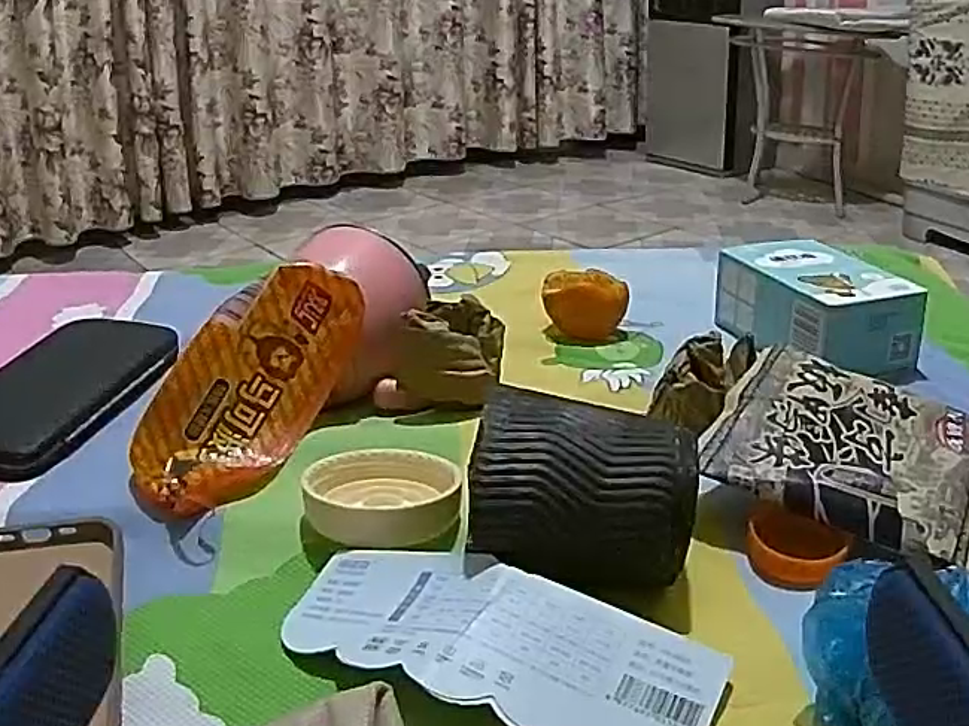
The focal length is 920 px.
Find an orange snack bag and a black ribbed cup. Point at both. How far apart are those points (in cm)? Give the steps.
Orange snack bag: at (249, 380), depth ~ 39.0 cm
Black ribbed cup: at (580, 495), depth ~ 27.9 cm
Gap in the image plane ~ 13.4 cm
Depth gap = 39.0 - 27.9 = 11.1 cm
Distance = sqrt(gap in the image plane**2 + depth gap**2) = sqrt(13.4**2 + 11.1**2) = 17.4 cm
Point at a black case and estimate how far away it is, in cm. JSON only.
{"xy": [35, 407], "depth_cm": 40.5}
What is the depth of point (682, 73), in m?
2.968
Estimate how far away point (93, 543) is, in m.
0.322
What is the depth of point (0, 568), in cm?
30.2
